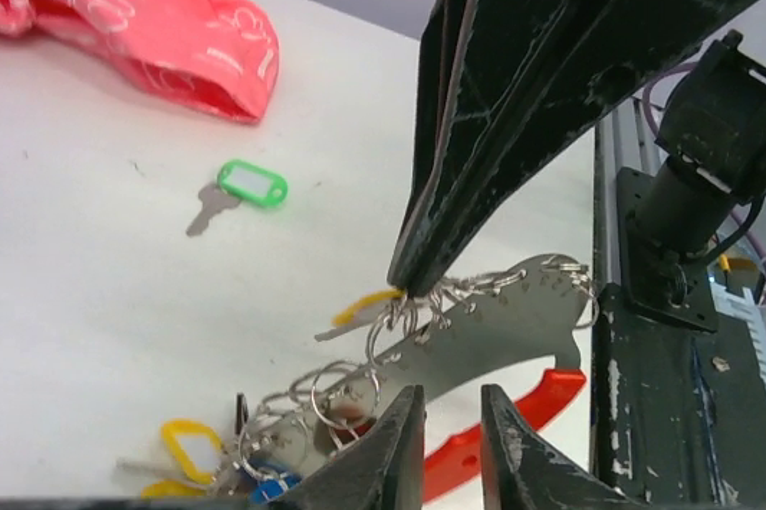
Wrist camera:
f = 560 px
> Suppose the picture is shown in a mirror. Does the stamped key at 216,200 then appear on the right?
Yes
> Reading the picture upward from its lower edge, which comes last, the stamped key at 216,200 or the yellow tag at 190,441?
The stamped key
